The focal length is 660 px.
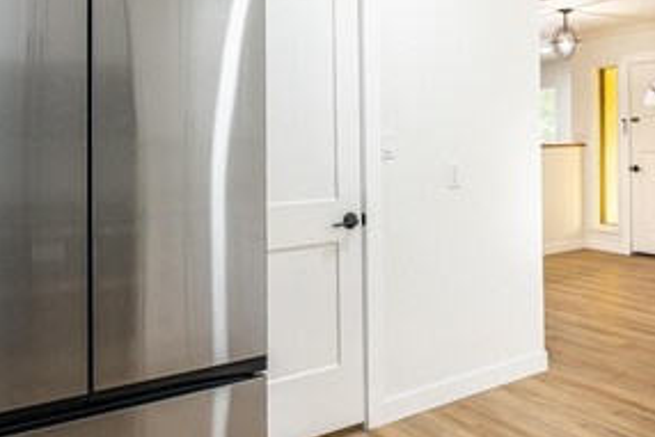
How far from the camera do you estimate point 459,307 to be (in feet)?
10.5

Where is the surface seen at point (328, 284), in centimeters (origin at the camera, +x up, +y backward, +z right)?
(-26, -283, 2)

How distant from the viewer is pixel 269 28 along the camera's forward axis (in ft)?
8.40

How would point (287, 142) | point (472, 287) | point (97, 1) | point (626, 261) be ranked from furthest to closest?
point (626, 261)
point (472, 287)
point (287, 142)
point (97, 1)

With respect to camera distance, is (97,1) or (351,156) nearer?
(97,1)

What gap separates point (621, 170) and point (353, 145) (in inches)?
191

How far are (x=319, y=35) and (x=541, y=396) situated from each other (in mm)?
1995

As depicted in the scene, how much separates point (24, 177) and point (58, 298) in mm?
277

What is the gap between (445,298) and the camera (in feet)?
10.3

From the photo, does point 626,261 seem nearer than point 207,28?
No

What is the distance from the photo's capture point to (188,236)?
66.2 inches

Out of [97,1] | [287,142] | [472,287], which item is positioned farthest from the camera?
[472,287]

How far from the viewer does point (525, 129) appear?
334 cm

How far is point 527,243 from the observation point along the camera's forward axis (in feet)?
11.2

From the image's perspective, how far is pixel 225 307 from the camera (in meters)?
1.75

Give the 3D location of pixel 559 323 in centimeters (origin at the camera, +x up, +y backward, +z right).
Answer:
(-69, -438, 156)

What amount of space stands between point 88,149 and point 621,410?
2575 millimetres

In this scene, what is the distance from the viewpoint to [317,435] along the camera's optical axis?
2.88 metres

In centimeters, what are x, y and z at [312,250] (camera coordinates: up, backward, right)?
(-12, -278, -5)

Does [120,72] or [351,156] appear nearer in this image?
[120,72]

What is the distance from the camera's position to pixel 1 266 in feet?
4.93

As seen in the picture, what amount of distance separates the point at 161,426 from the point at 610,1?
496cm

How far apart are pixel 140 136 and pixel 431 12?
181 cm
